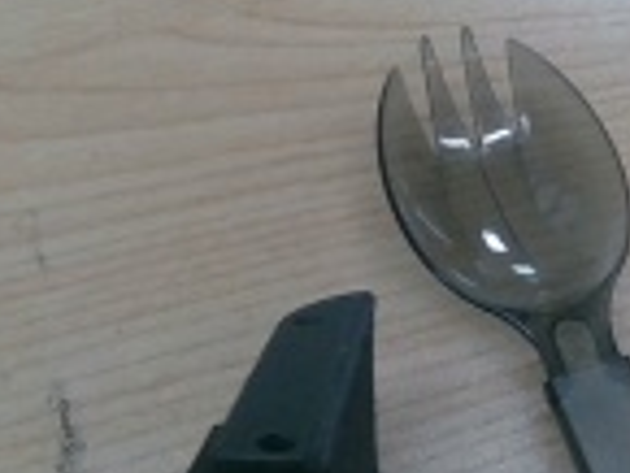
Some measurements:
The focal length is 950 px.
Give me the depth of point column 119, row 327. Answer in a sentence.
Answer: The distance between the lens and point column 119, row 327 is 12.7 cm.
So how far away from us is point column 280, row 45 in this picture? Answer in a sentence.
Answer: Measured from the camera, point column 280, row 45 is 15.2 cm away.
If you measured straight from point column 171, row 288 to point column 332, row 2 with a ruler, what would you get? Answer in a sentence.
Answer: The straight-line distance between point column 171, row 288 and point column 332, row 2 is 5.6 cm.
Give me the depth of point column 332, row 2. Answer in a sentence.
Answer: In this image, the depth of point column 332, row 2 is roughly 15.6 cm.
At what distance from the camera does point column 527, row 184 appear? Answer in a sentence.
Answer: Point column 527, row 184 is at a depth of 11.7 cm.
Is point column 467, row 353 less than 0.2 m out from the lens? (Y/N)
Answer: Y
